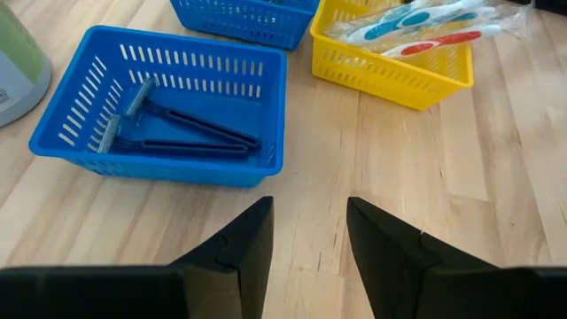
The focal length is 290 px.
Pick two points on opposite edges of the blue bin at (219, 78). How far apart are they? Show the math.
True size ≈ 15.3 cm
Edge pixels: (54, 94), (283, 123)
Apparent size = √((283 - 54)² + (123 - 94)²) = 231 px
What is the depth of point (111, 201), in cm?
21.6
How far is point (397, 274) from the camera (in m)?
0.068
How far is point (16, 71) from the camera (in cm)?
21.5
